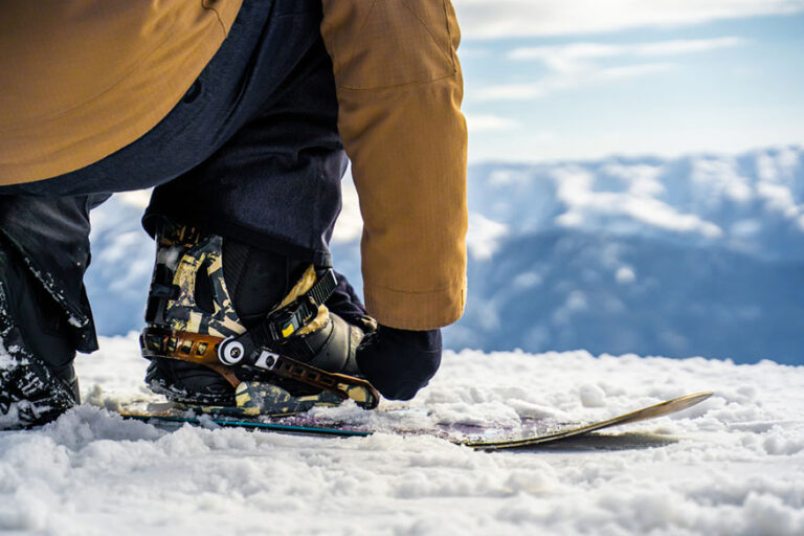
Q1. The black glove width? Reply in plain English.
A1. Just about 0.09 m.

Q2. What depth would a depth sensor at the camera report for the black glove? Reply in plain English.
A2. Roughly 1.24 m from the viewpoint.

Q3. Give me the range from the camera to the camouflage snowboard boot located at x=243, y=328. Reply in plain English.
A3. 1.33 m from the camera.

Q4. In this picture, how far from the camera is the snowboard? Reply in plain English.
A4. 1.31 m, roughly.

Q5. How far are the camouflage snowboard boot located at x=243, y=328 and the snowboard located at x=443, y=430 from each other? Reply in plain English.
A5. Roughly 0.26 m in a straight line.

